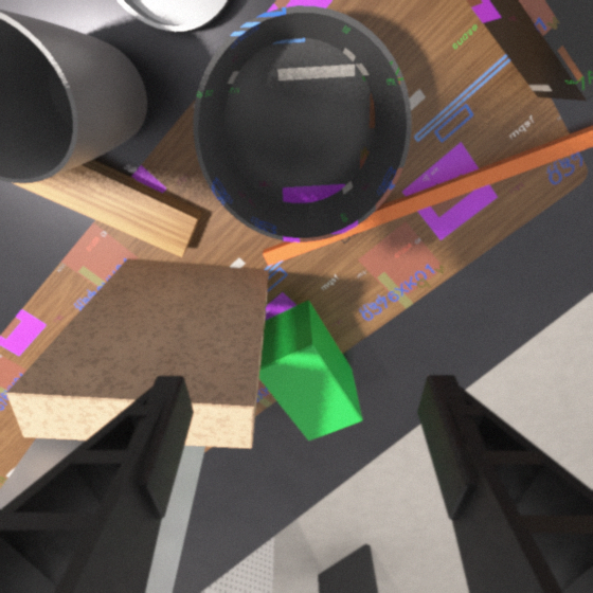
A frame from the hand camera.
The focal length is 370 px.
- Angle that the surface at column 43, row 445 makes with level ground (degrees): 90
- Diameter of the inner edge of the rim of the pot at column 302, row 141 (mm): 107
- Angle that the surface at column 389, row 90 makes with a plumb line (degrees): 4
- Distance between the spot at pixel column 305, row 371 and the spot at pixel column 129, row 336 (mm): 119
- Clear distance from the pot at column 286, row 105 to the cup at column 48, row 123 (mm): 38
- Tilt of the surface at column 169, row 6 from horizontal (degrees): 0
